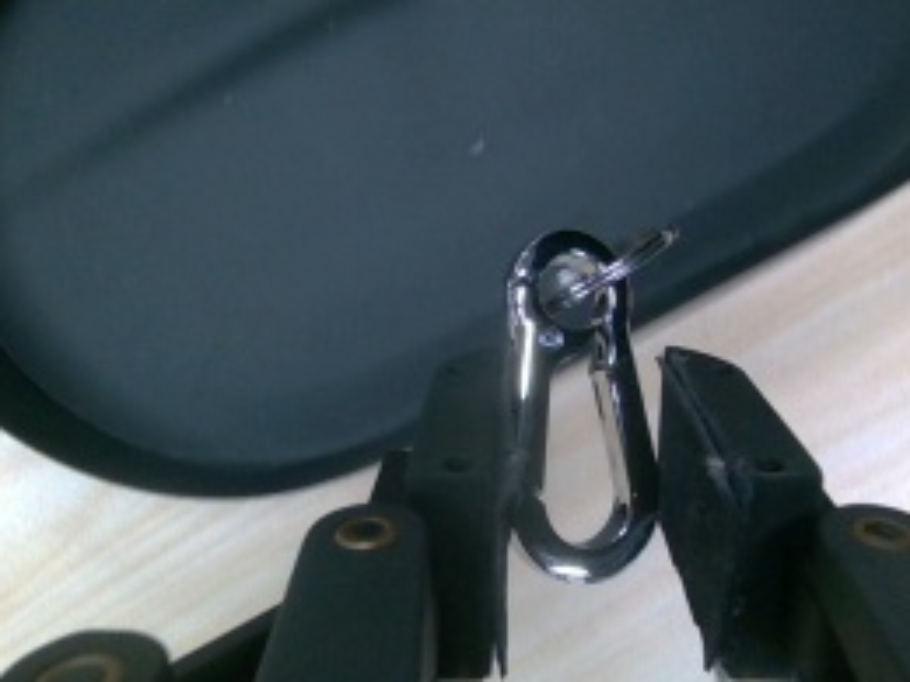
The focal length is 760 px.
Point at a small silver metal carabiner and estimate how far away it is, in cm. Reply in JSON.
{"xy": [565, 285], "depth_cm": 10.9}
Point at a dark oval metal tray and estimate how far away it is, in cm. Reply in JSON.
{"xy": [215, 155], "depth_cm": 19.5}
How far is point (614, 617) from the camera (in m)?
0.218
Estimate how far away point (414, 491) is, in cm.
7.7
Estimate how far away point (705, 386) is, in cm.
9.5
